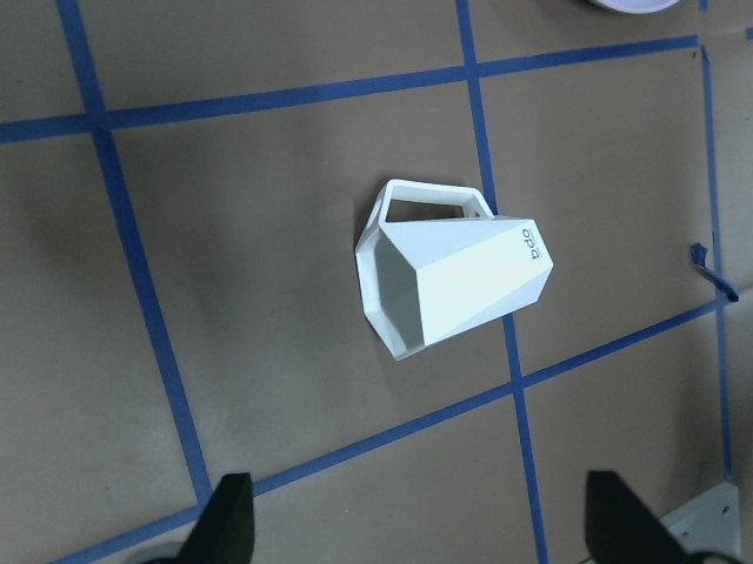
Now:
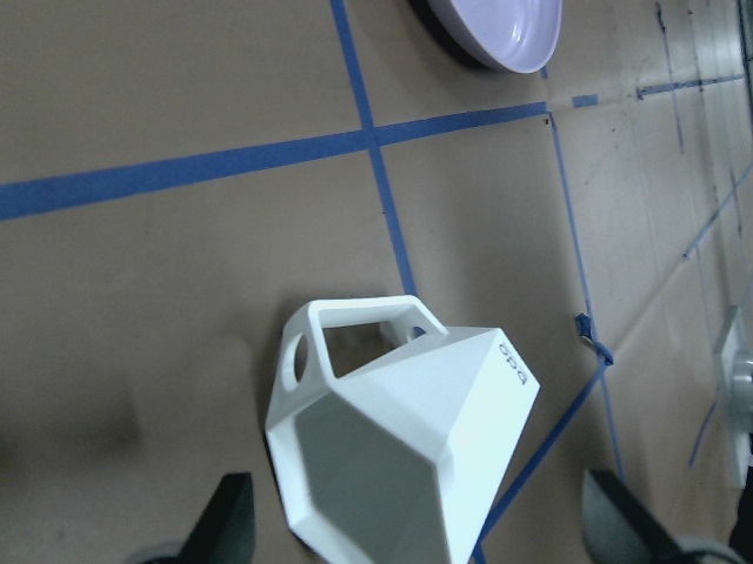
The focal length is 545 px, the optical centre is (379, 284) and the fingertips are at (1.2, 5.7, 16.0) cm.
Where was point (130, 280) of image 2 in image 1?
[288, 152]
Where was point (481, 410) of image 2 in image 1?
[476, 260]
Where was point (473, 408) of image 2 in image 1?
[468, 256]
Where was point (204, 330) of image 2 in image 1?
[326, 187]
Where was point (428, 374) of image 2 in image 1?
[447, 232]
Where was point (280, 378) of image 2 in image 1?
[367, 222]
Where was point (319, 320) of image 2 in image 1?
[392, 191]
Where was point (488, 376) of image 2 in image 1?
[497, 244]
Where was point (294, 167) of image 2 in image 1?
[402, 92]
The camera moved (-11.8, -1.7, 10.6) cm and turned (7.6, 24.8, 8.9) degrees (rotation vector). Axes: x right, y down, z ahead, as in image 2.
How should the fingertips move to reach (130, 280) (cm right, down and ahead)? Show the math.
In image 1: (288, 152)
Lens distortion: small
Corrected for the turn = (288, 152) rotated by (-7.6, -24.8, -8.9) degrees = (-5, 248)
Disparity in x = -5 − 130 = -135 px
Pixels from centre = -5 − 379 = -384 px
Depth = (focal length × move right − pixels from centre × move ahead) / disparity = (545 × (-11.8) − (-384) × 10.6) / (-135) = (-6431 − (-4070.4)) / (-135) = -2360.6 / (-135) = 17.5 cm
Right of the camera = (x − centre x) × depth / focal length = (130 − 379) × 17.5 / 545 = -8.0 cm
Down from the camera = (y − centre y) × depth / focal length = (280 − 284) × 17.5 / 545 = -0.1 cm
Offset = (right, down, depth) − fingertips = (-8.0, -0.1, 17.5) − (1.2, 5.7, 16.0) = (-9.2, -5.8, 1.5) cm
Would closing now pinch that exact spot? no
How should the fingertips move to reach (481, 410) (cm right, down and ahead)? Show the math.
In image 1: (476, 260)
Lens distortion: small
Corrected for the turn = (476, 260) rotated by (-7.6, -24.8, -8.9) degrees = (237, 337)
Disparity in x = 237 − 481 = -244 px
Pixels from centre = 237 − 379 = -142 px
Depth = (focal length × move right − pixels from centre × move ahead) / disparity = (545 × (-11.8) − (-142) × 10.6) / (-244) = (-6431 − (-1505.2)) / (-244) = -4925.8 / (-244) = 20.2 cm
Right of the camera = (x − centre x) × depth / focal length = (481 − 379) × 20.2 / 545 = 3.8 cm
Down from the camera = (y − centre y) × depth / focal length = (410 − 284) × 20.2 / 545 = 4.7 cm
Offset = (right, down, depth) − fingertips = (3.8, 4.7, 20.2) − (1.2, 5.7, 16.0) = (2.6, -1.0, 4.2) cm
Would closing now pinch that exact spot? no
